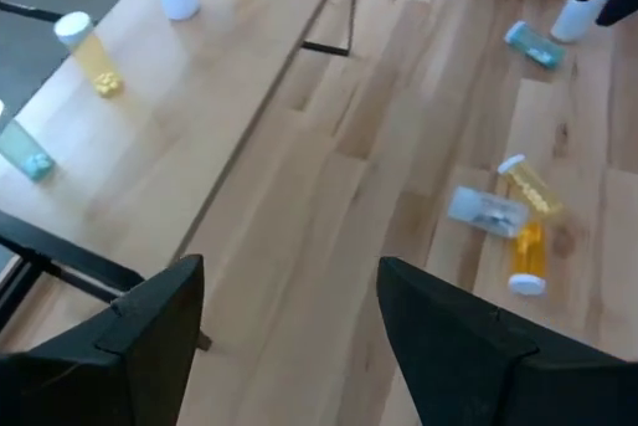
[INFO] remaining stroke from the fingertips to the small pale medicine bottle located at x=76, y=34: 8 in.
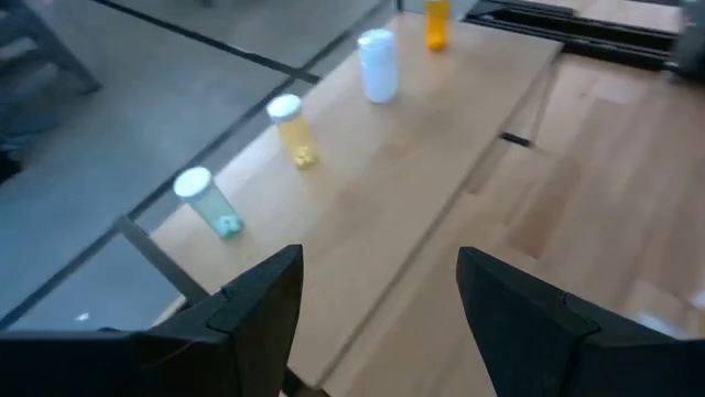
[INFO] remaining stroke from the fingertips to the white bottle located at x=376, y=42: 10 in.
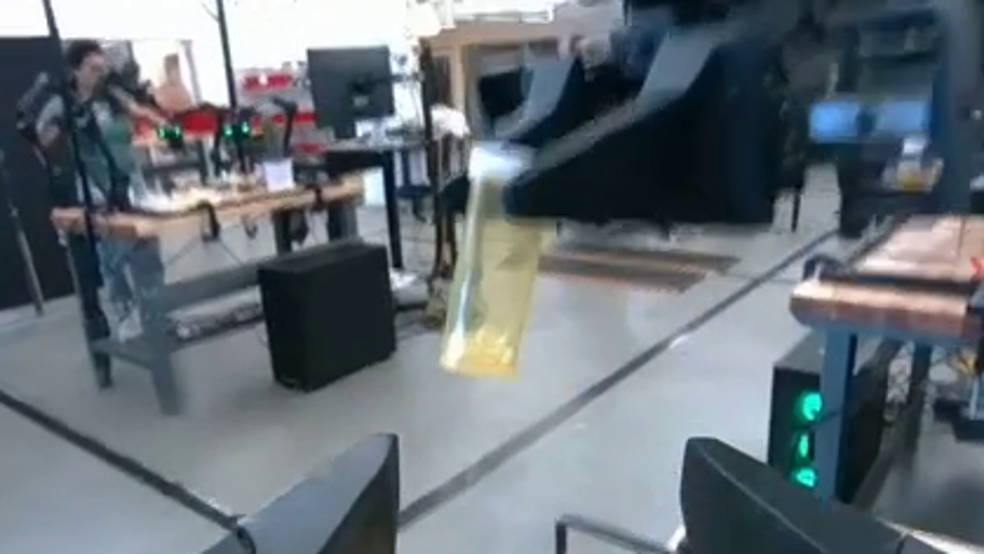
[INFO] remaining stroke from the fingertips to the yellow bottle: 4 in.
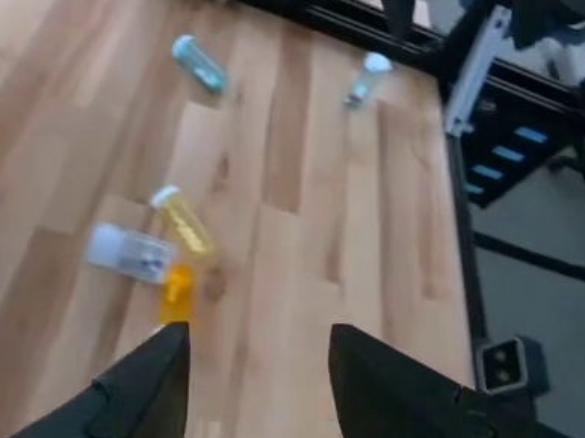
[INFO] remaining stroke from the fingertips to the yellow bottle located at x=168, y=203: 12 in.
